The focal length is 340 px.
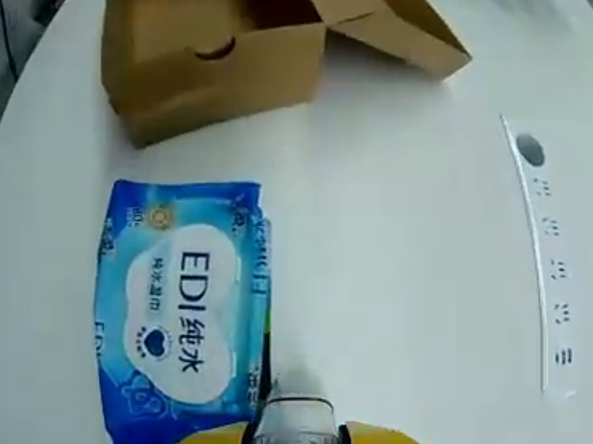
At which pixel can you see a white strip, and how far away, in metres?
(550, 286), 0.247 metres

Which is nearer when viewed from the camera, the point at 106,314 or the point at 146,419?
the point at 146,419

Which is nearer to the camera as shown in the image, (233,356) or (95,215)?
(233,356)

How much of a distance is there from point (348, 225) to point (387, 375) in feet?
0.378

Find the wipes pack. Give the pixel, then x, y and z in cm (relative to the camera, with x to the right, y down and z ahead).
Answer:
[185, 329], at (-6.8, 6.3, 18.8)

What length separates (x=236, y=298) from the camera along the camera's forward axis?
19.6 centimetres

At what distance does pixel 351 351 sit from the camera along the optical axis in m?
0.222

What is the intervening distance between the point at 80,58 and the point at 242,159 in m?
0.262

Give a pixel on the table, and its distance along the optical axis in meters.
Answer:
(423, 252), 0.249 meters

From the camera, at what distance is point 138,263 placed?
0.199 m

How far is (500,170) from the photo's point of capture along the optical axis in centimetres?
28.1

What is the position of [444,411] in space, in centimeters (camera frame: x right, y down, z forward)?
(11.5, 14.0, 21.0)

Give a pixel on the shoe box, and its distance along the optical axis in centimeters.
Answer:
(215, 12), 32.5 centimeters

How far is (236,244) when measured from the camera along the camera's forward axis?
8.08 inches

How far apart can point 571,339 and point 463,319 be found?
0.138m

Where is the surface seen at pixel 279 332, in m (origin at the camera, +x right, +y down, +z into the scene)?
(-0.012, 0.076, 0.224)

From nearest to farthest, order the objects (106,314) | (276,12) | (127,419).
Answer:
(127,419) < (106,314) < (276,12)

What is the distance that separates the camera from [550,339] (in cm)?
23.1

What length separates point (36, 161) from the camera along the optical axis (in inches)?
10.32

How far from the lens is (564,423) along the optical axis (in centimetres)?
20.4

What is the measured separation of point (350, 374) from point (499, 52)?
1.399 ft
